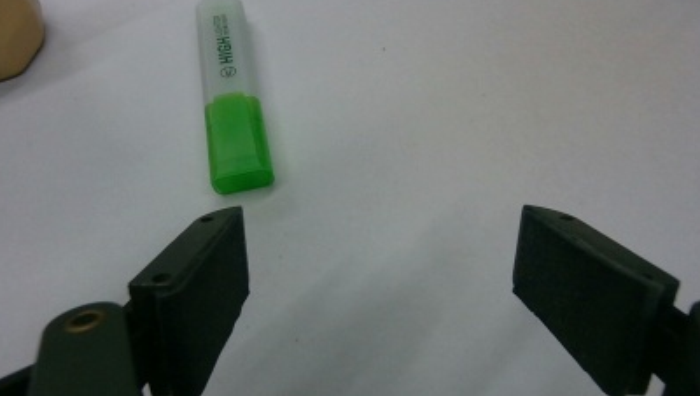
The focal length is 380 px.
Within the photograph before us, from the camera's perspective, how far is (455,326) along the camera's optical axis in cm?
12.9

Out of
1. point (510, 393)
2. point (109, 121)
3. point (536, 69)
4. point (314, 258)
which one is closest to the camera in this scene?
point (510, 393)

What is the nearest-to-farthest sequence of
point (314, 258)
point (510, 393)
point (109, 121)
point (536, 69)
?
point (510, 393) < point (314, 258) < point (109, 121) < point (536, 69)

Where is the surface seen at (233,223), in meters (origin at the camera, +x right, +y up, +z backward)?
(-0.027, -0.006, -0.089)

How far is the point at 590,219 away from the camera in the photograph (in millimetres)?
153

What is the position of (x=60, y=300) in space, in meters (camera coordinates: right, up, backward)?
(-0.100, -0.035, -0.130)

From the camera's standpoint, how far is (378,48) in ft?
0.68

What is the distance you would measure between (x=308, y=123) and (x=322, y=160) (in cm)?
2.2

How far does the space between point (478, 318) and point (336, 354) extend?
50 mm

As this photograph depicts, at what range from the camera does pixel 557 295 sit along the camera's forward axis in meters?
0.08

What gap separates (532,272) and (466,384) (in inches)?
2.03

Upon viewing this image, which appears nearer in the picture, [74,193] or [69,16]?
[74,193]

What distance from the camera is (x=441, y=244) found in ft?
0.48

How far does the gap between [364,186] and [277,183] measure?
36 millimetres

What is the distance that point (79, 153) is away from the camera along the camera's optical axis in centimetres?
16.3

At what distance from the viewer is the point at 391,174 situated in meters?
0.16

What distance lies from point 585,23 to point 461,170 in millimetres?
146

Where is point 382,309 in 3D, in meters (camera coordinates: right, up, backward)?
(0.011, -0.039, -0.132)

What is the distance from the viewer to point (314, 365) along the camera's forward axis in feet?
0.40

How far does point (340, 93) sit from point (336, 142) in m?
0.03

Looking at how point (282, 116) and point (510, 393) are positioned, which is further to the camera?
point (282, 116)

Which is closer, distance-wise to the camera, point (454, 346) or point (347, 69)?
point (454, 346)

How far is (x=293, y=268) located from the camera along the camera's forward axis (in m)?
0.14
